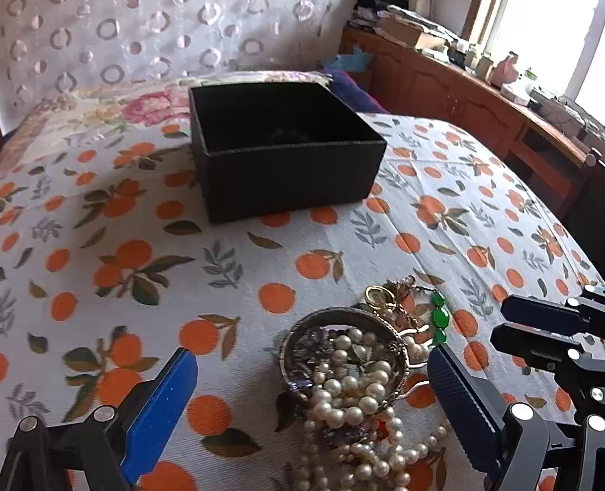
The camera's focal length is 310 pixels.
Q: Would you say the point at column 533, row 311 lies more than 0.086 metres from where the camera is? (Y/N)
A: Y
